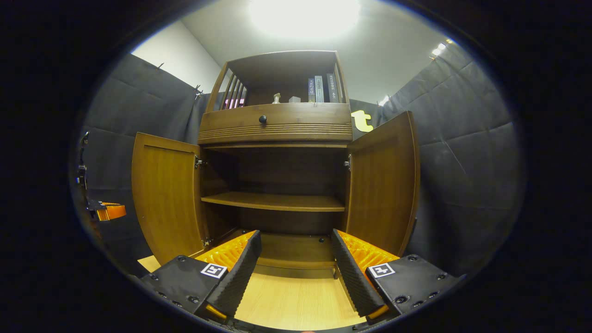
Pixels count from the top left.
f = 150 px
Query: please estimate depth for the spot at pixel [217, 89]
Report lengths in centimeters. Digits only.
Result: 54.0
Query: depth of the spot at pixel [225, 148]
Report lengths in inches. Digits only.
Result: 19.4
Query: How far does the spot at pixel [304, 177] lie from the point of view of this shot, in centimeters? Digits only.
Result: 76.2
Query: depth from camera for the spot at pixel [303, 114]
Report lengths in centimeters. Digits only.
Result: 44.8
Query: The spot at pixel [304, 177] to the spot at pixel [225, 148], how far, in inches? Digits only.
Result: 16.7
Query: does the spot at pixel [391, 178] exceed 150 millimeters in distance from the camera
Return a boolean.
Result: True
